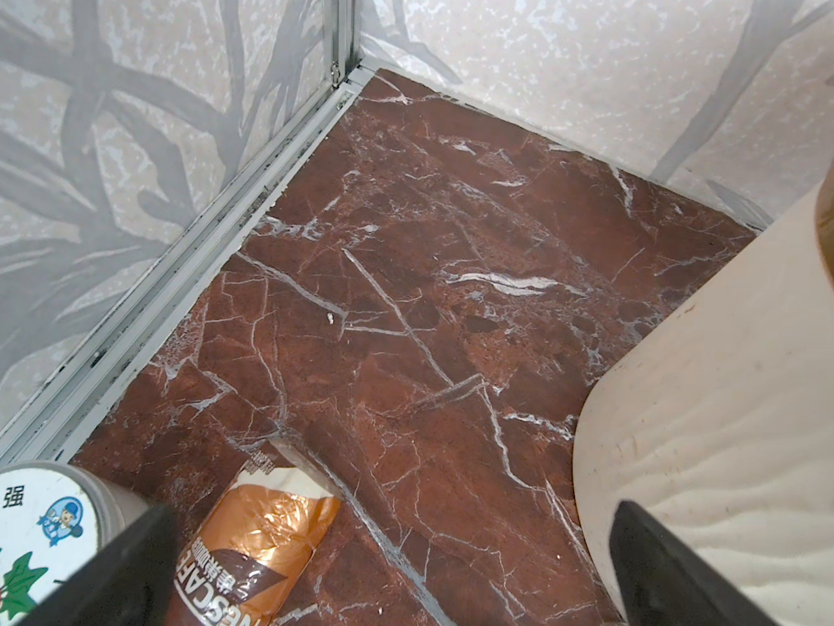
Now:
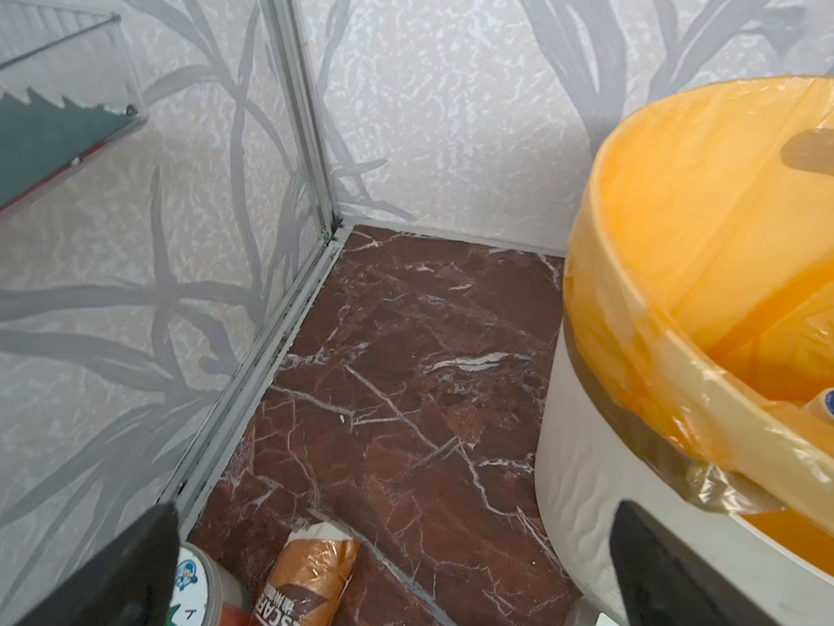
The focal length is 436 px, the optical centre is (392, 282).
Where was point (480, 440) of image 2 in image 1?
[509, 385]
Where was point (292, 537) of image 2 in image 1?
[245, 478]
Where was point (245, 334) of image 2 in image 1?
[210, 176]
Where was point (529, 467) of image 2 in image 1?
[567, 433]
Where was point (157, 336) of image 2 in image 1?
[72, 139]
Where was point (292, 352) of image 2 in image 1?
[273, 215]
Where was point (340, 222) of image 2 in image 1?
[359, 62]
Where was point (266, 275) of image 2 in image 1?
[250, 102]
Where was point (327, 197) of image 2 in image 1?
[348, 20]
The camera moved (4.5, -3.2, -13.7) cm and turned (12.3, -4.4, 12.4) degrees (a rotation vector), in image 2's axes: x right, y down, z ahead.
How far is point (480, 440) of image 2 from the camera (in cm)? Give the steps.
In image 1: (509, 385)
Lens distortion: small, but non-square pixels can throw off triangulation
Depth by eye ≈ 44.1 cm
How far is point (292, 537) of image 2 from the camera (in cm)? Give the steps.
In image 1: (245, 478)
Lens distortion: small, but non-square pixels can throw off triangulation
Depth by eye ≈ 34.6 cm
